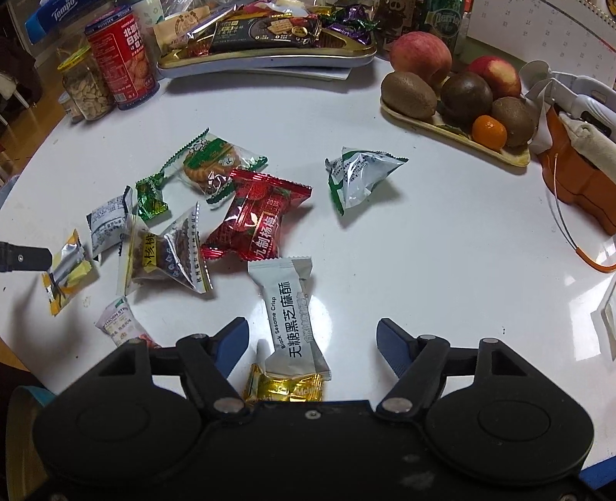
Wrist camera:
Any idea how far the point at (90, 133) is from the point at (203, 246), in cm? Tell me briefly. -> 33.5 cm or so.
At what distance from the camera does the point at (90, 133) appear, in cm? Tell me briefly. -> 30.7 cm, roughly.
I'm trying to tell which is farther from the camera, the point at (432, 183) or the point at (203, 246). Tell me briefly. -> The point at (432, 183) is deeper.
